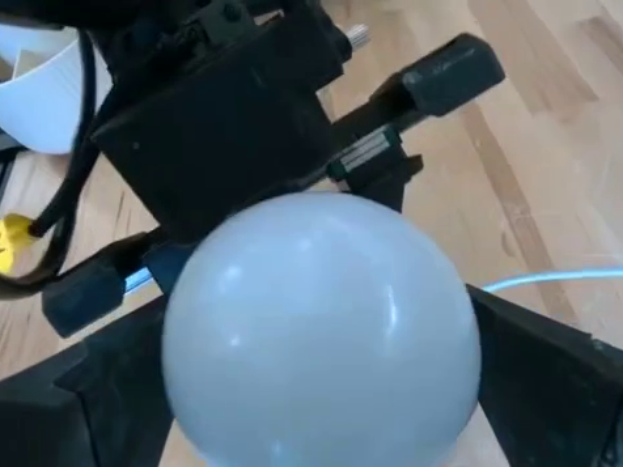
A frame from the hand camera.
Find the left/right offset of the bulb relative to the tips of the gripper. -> left: 5 mm
